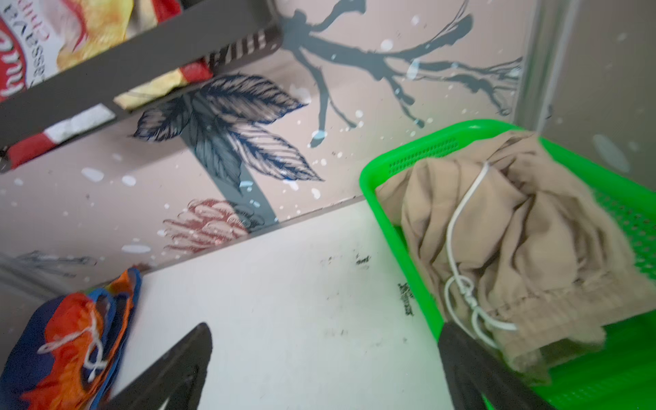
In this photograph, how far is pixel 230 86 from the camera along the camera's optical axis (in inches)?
15.82

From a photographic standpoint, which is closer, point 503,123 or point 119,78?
point 119,78

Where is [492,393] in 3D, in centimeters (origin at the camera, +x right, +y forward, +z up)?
(4.7, 6.6, -5.1)

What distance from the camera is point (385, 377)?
28.5 centimetres

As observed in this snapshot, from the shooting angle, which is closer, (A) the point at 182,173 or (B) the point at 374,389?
(B) the point at 374,389

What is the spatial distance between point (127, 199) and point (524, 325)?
70.1cm

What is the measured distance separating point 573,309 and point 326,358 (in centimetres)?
28.1

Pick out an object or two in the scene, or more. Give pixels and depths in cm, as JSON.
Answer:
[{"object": "beige shorts", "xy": [514, 241], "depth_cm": 27.5}]

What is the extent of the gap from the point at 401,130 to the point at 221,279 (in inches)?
18.80

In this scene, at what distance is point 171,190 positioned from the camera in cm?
50.5

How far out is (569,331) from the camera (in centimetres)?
22.1

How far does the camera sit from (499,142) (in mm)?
335

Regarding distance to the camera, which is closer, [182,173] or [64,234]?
[182,173]

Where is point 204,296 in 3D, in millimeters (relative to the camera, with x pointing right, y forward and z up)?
(-249, 467, -181)

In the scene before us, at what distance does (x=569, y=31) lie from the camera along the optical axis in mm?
353

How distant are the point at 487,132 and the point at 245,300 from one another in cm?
51.5

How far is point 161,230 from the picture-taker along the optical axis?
1.840 ft

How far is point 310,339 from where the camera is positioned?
34.4 centimetres
